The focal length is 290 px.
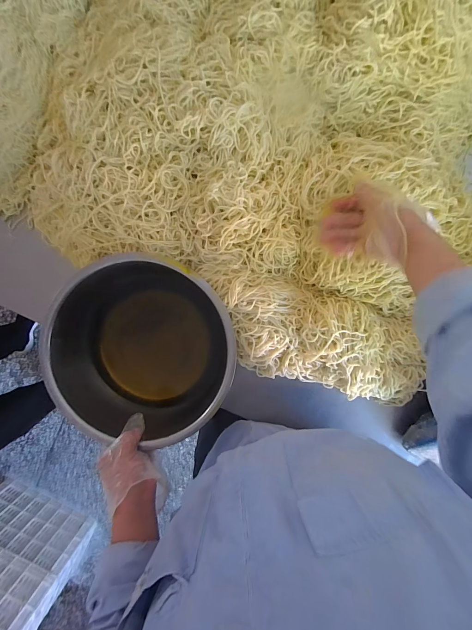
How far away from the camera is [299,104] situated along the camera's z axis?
0.450 m

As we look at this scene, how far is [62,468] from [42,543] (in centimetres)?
28.4

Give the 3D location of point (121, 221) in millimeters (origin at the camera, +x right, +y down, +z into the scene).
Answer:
(-182, -148, 458)

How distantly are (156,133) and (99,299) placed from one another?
27.9 cm

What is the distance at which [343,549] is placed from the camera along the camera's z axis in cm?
21.3

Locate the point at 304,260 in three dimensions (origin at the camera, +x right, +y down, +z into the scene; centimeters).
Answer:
(11.5, -9.1, 48.5)

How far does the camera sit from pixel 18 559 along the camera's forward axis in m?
1.111

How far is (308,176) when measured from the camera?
1.479ft

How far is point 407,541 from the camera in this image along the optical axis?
203 mm

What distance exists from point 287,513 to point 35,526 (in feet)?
5.086

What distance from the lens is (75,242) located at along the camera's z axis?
18.97 inches

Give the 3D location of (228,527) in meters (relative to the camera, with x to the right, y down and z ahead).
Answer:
(-0.007, 0.185, 0.251)

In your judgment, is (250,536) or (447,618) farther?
(250,536)

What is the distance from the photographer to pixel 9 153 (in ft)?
1.617

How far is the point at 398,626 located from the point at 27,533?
160.5 centimetres

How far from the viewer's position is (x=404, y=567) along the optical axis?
0.624 feet

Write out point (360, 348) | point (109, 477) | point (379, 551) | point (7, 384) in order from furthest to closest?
1. point (7, 384)
2. point (360, 348)
3. point (109, 477)
4. point (379, 551)

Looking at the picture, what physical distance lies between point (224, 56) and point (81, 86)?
0.228m

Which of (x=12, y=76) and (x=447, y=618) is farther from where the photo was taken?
(x=12, y=76)

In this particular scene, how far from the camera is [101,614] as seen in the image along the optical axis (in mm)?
325

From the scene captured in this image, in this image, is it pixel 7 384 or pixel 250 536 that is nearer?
pixel 250 536

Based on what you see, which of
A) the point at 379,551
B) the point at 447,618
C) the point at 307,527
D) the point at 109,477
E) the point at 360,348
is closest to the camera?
the point at 447,618

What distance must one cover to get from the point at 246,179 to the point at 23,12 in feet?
1.478
